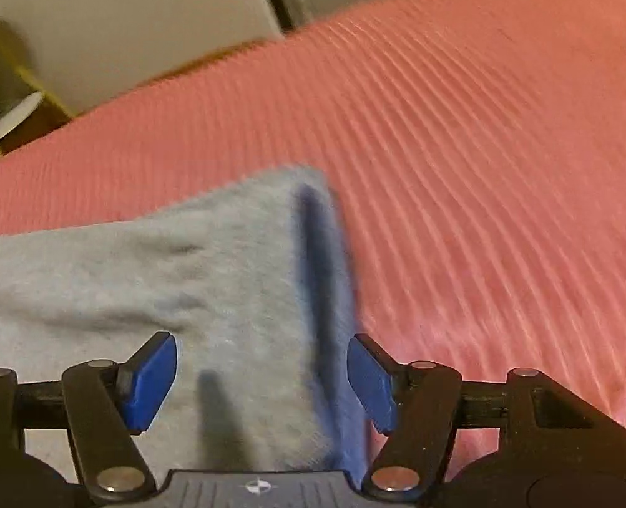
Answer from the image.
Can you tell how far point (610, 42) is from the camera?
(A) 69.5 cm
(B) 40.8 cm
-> B
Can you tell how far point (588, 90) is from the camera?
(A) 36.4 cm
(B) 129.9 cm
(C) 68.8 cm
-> A
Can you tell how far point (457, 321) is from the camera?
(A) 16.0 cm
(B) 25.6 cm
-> B
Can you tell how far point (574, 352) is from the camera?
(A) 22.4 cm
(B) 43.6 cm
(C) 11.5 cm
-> A
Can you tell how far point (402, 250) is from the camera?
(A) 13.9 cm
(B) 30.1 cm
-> B
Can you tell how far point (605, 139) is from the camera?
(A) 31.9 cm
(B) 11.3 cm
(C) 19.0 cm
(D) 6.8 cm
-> A
